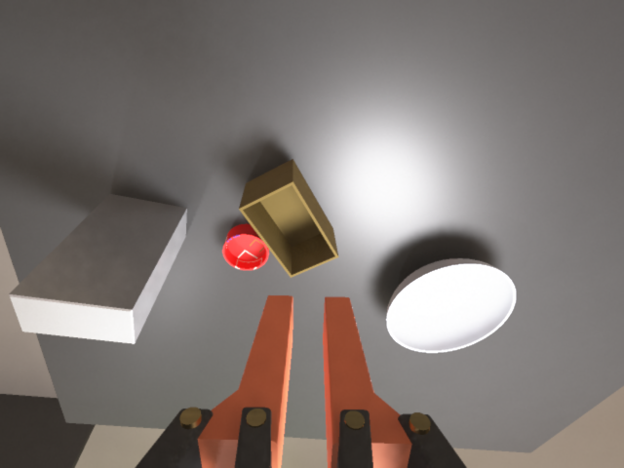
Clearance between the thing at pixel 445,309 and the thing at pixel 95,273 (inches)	7
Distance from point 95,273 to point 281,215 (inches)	5
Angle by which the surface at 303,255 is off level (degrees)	90
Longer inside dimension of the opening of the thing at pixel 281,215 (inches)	3
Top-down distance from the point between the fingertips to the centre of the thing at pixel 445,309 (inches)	7
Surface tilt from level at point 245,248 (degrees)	0
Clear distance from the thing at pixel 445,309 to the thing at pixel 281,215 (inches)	3
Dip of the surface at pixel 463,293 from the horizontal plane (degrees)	0
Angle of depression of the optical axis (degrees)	55
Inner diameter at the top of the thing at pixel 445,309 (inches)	4
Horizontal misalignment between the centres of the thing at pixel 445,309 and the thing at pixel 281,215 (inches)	7
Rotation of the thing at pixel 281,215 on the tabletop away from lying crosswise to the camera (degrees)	63
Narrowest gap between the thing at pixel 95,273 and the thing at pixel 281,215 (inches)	2
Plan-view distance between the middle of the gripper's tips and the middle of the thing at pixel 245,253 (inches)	3
